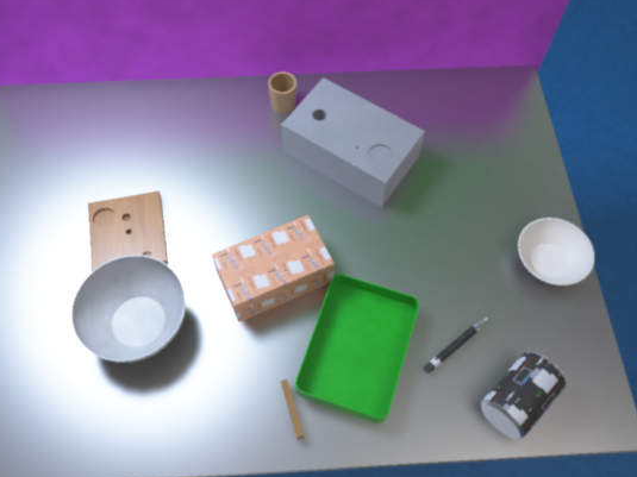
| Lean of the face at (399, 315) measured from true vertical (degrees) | 90 |
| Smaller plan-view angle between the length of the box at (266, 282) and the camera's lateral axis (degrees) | 25 |
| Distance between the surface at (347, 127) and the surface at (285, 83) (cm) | 18.2 |
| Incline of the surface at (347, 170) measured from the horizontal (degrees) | 90 |
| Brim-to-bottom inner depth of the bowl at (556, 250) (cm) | 3.5 |
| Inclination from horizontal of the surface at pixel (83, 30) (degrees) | 90 |
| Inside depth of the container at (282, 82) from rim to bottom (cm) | 5.8 |
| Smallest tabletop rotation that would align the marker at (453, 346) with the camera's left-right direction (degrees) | 39 |
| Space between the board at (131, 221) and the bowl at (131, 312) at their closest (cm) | 2.5 |
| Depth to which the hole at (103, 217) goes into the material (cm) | 0.8 |
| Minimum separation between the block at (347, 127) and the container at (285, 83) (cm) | 3.7 |
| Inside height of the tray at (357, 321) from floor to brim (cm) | 3.3 |
